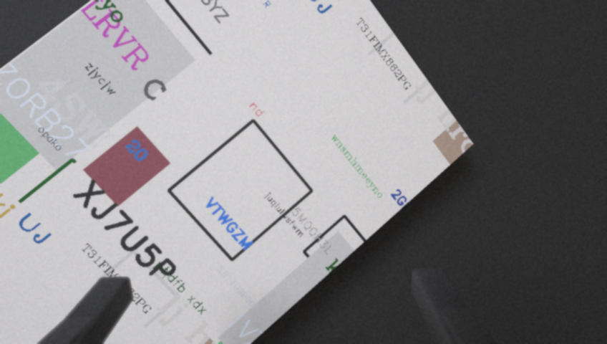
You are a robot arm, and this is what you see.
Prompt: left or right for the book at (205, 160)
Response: left

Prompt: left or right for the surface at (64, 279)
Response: left

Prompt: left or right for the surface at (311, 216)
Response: right

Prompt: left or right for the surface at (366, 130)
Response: right

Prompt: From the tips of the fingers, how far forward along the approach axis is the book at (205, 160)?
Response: 6.5 centimeters

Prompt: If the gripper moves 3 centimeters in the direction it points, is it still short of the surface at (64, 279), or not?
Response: yes

